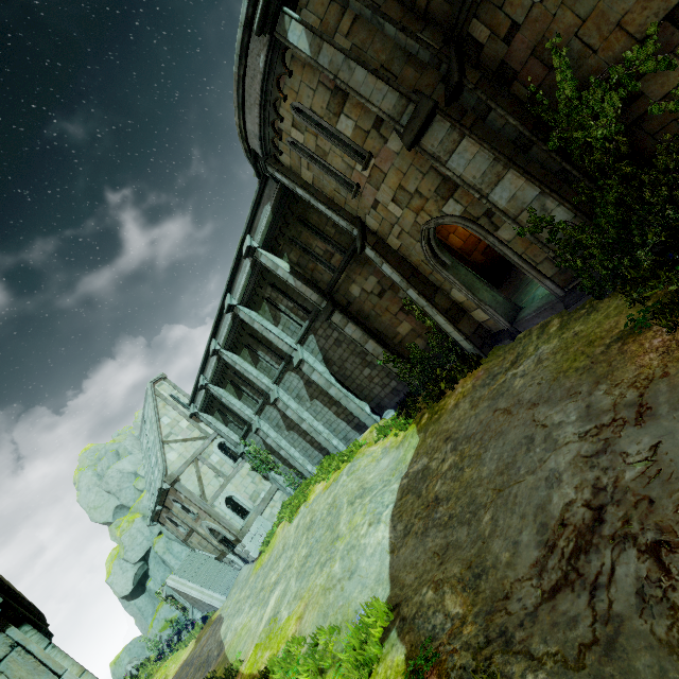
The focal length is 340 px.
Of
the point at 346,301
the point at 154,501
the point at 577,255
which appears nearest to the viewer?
the point at 577,255

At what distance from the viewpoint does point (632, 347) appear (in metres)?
5.38

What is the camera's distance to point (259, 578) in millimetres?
17406

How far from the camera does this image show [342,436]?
18828 mm

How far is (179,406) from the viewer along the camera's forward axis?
24750 millimetres

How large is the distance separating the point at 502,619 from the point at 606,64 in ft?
27.7

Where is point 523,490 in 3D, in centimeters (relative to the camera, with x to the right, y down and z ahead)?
(293, 241, 541)

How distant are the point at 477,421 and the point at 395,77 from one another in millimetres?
8237

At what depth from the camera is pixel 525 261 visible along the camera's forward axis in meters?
8.23

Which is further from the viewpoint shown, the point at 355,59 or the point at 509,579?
the point at 355,59

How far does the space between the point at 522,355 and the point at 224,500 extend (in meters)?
20.7

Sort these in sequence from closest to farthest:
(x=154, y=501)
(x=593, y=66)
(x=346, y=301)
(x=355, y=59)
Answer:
(x=593, y=66) → (x=355, y=59) → (x=346, y=301) → (x=154, y=501)

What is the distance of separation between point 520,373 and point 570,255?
9.36 ft

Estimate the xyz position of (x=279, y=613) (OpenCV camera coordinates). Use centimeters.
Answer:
(-179, 820, 1016)

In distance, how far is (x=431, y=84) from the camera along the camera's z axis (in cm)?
755

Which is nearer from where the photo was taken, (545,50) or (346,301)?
(545,50)

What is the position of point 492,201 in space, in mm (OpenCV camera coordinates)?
(3360, -3035, 7441)

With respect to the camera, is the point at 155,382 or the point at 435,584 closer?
the point at 435,584

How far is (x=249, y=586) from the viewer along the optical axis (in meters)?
18.2

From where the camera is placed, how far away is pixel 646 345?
16.9 feet

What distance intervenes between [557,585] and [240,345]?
57.5ft

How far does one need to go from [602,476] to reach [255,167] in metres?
11.8

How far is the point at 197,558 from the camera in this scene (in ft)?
84.0
